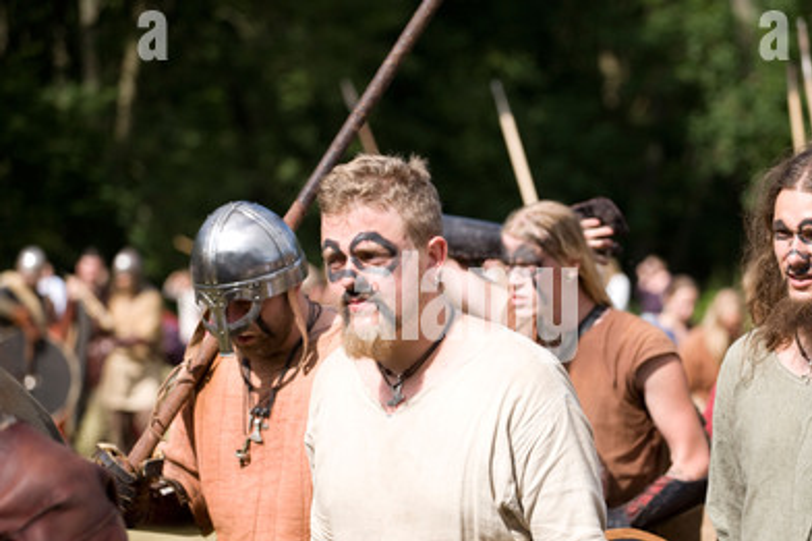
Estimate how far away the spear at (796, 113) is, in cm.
649.4
